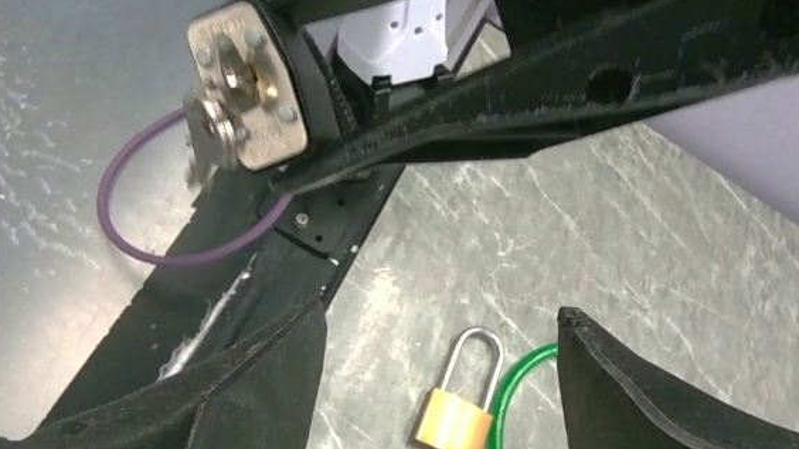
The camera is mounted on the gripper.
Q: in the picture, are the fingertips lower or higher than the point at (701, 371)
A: Higher
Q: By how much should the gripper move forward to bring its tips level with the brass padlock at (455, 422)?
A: About 12.4 cm
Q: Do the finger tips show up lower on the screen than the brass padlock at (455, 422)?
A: No
